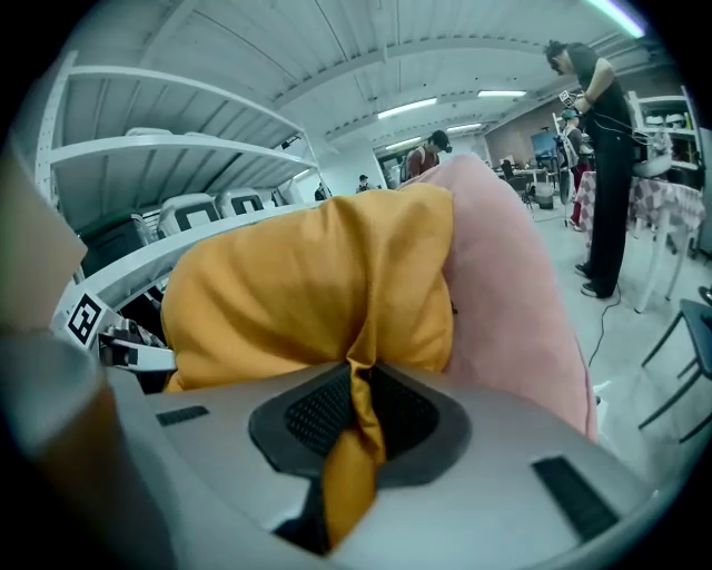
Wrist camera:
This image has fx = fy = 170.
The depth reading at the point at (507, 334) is 0.086 meters.
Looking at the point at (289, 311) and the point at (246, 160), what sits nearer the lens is the point at (289, 311).
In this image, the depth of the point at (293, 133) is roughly 1.343 meters.
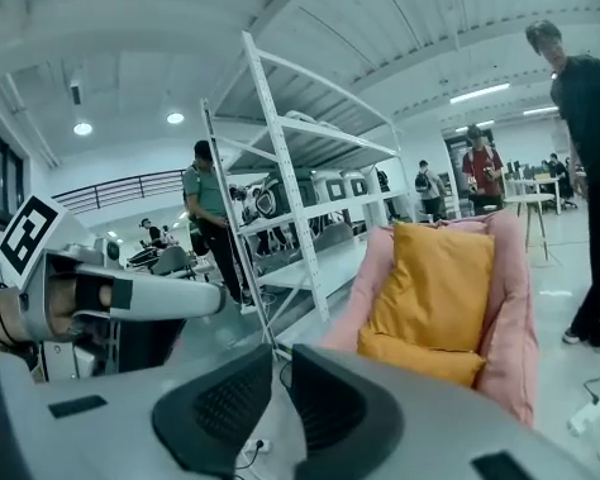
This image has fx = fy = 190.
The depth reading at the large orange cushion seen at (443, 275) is 0.530 meters.
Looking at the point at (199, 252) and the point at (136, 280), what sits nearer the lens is the point at (136, 280).
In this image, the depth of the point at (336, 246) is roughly 1.894 meters.
